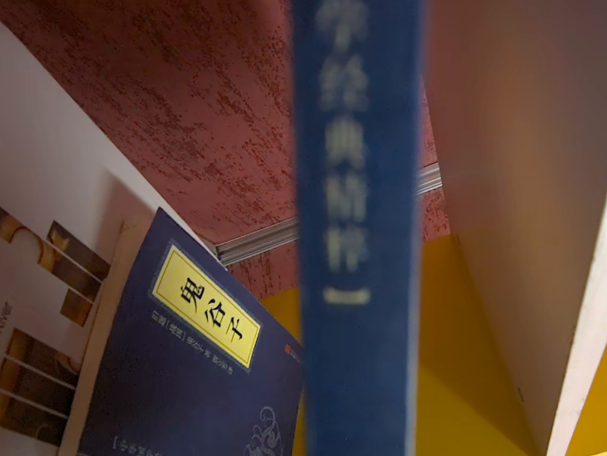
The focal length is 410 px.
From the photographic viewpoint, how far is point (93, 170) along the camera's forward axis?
0.23m

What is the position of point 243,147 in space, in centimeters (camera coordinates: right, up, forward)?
(-8.0, 10.4, 61.8)

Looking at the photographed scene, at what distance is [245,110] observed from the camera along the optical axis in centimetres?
55.6

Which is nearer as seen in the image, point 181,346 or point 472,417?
point 181,346

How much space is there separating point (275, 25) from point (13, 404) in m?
0.40

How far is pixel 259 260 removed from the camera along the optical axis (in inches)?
34.66

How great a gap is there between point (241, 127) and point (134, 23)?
0.18 metres

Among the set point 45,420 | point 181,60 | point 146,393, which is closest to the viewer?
point 45,420

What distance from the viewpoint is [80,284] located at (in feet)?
0.65

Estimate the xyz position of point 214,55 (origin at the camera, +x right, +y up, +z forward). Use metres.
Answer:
(-0.090, 0.168, 0.474)

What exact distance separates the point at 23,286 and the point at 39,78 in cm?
10.0

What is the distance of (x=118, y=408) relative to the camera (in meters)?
0.18

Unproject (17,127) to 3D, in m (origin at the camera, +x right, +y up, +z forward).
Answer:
(-0.119, 0.038, 0.198)

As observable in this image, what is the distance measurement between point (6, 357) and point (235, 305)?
134 millimetres

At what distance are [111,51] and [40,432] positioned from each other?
38.2 centimetres

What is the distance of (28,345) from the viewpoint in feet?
0.55

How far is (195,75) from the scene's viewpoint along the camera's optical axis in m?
0.49

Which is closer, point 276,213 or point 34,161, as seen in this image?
point 34,161

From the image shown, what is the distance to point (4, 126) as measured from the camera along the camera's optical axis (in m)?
0.19

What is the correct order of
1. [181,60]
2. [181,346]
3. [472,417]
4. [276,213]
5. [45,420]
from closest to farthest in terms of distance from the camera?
[45,420] < [181,346] < [472,417] < [181,60] < [276,213]

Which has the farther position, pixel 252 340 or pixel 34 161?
pixel 252 340

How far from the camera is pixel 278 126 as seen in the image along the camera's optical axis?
59.3cm

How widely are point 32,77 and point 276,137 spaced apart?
1.341ft
